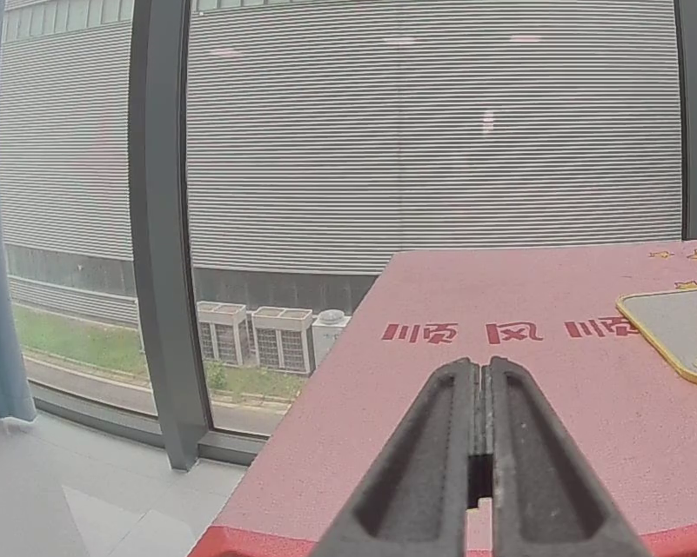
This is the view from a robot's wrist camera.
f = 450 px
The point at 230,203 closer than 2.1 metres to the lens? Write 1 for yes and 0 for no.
1
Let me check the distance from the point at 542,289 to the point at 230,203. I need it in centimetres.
100.6 centimetres
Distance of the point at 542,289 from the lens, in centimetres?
50.8 centimetres
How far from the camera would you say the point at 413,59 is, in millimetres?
1056 millimetres
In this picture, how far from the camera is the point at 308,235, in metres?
1.271 metres
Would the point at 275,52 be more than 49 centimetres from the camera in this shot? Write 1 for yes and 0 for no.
1
